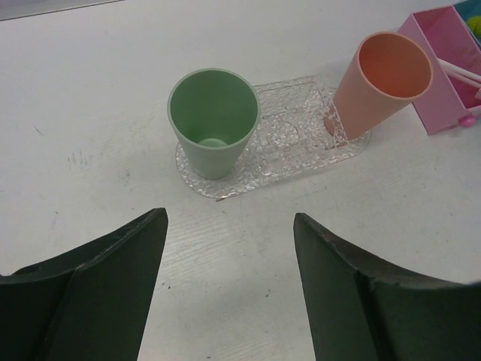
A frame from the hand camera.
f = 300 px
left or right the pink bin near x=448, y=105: right
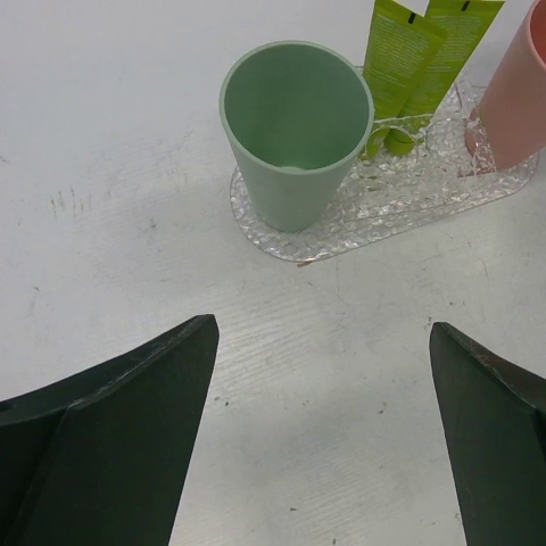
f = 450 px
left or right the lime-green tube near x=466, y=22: right
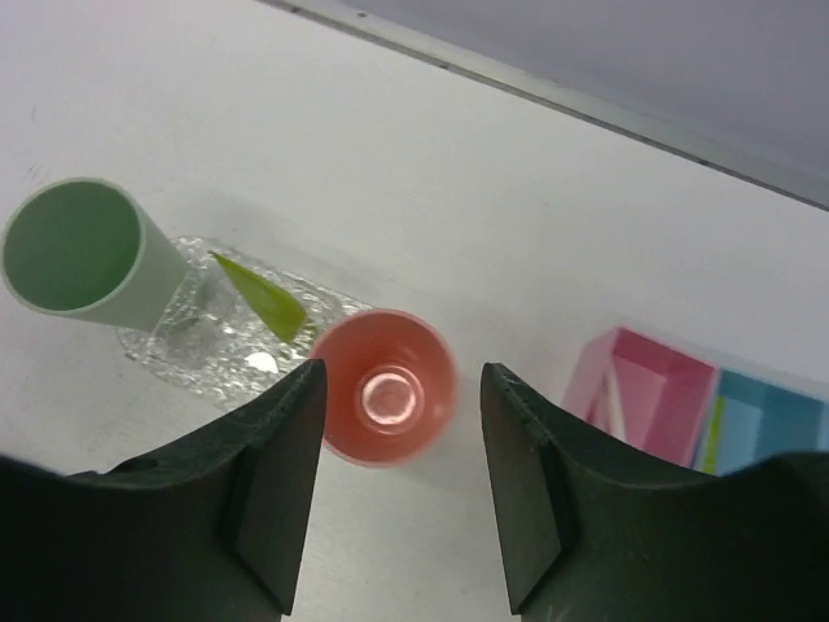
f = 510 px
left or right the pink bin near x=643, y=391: right
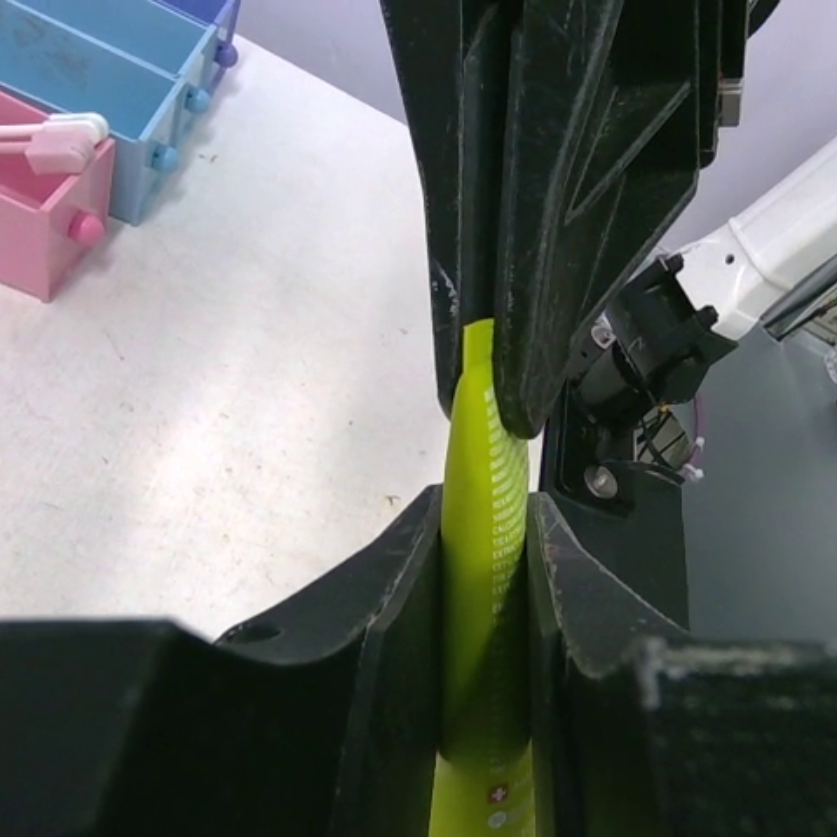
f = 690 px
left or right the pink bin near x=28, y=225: left
